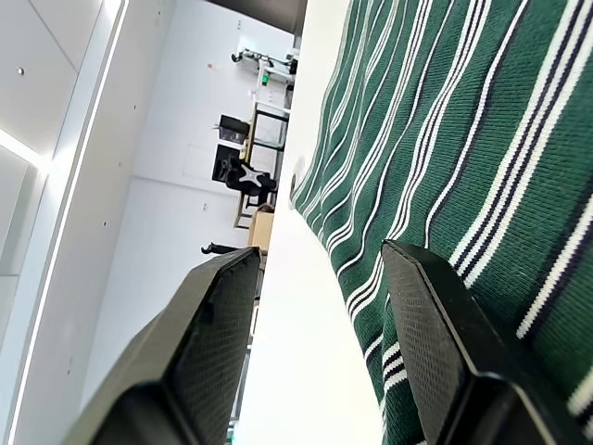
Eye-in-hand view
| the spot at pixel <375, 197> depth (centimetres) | 15.9 |
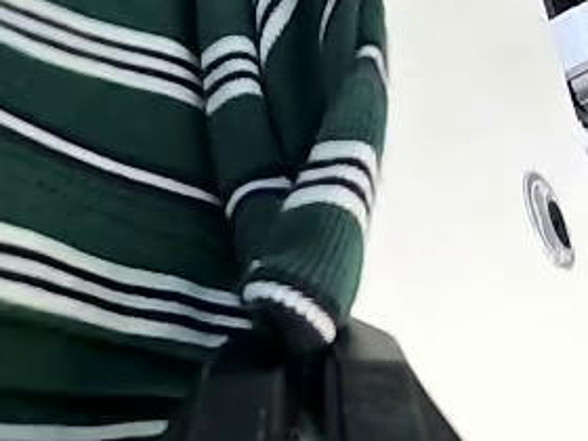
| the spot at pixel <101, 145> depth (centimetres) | 12.4 |
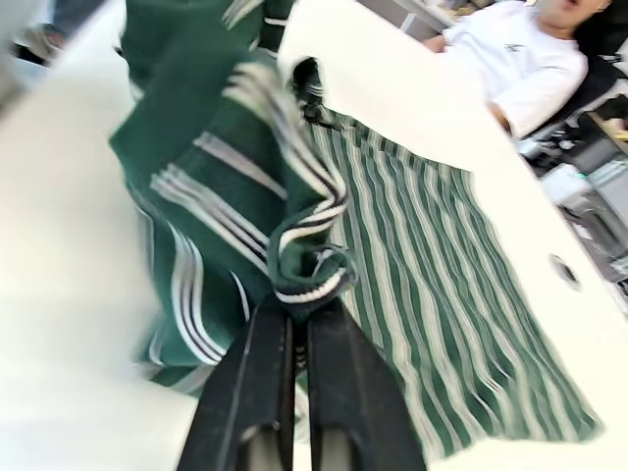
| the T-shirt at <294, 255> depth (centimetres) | 7.7 |
